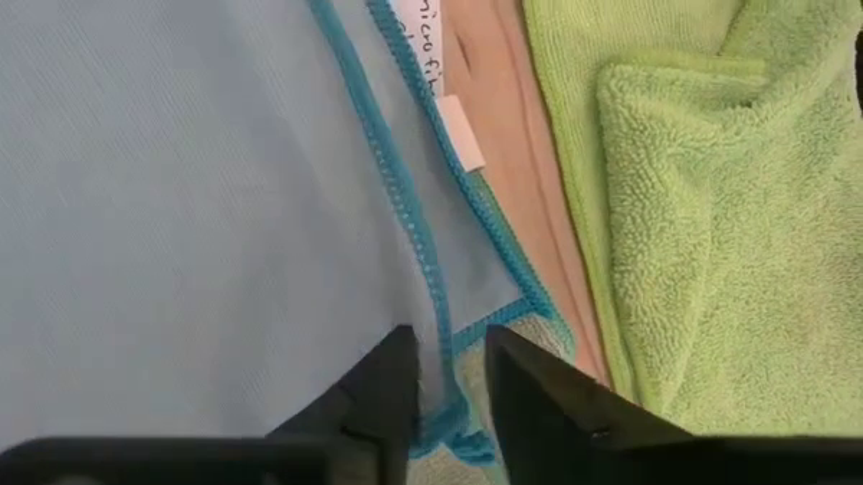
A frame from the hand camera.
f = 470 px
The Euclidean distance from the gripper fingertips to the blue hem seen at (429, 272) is 45 mm.
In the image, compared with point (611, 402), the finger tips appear higher.
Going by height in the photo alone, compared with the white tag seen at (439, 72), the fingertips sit lower.
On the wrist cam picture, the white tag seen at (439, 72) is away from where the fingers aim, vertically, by 60 mm up.
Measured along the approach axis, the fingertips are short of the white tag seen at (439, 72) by 66 mm.
